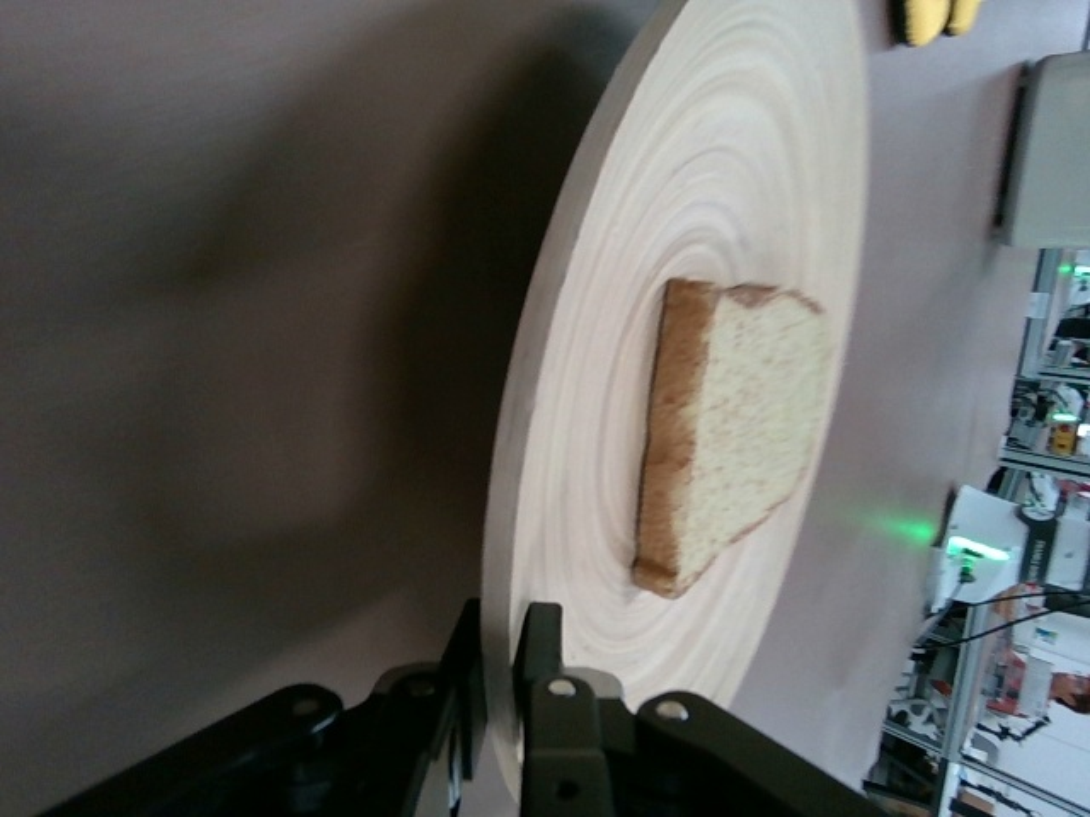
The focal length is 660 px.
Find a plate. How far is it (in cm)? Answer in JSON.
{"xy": [714, 223], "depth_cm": 22.2}
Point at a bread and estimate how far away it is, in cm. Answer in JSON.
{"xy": [731, 434], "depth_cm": 23.8}
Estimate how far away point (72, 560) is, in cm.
12.6
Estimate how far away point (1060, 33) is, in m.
1.039
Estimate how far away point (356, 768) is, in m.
0.092
